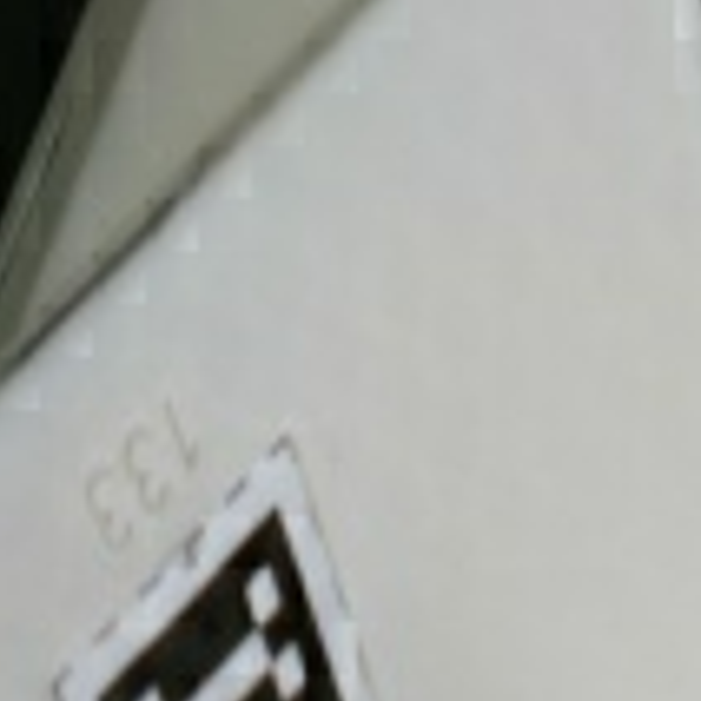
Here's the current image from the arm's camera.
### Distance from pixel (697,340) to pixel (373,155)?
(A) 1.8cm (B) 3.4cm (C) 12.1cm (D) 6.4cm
(B)

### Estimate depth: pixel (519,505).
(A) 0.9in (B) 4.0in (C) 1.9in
(B)

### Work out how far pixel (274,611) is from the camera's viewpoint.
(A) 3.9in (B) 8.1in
(A)

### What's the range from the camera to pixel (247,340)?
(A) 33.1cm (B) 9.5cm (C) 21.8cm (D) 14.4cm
(B)

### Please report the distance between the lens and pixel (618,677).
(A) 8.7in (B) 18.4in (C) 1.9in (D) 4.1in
(D)

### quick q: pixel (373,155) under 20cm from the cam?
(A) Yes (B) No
(A)

